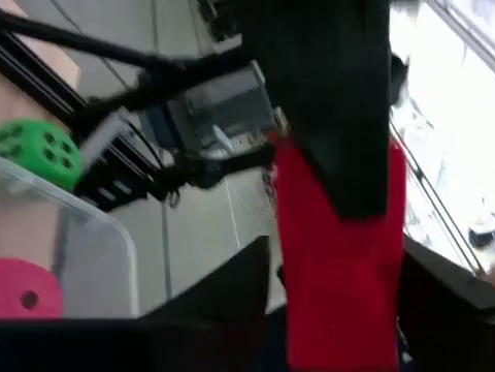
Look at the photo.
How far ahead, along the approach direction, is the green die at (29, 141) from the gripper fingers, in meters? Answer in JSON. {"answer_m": 0.293}
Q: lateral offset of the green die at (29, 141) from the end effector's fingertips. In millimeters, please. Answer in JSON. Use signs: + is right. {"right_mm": -331}
